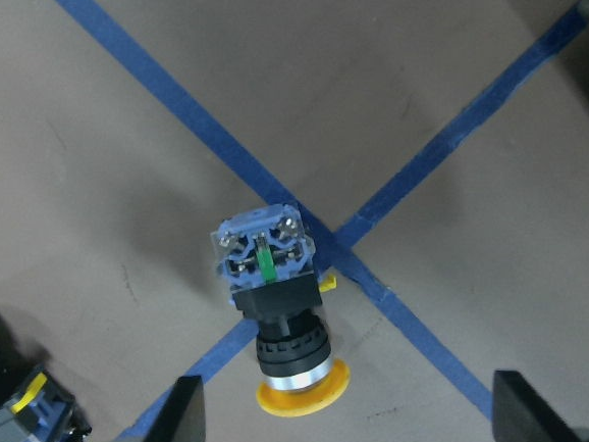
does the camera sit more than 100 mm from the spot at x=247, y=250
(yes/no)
Yes.
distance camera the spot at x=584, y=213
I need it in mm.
204 mm.
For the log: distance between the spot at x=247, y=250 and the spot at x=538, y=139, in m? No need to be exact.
0.13 m.
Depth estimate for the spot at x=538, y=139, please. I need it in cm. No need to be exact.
20 cm.
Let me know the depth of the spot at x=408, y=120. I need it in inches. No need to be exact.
8 in.
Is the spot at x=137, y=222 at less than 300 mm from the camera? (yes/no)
Yes.
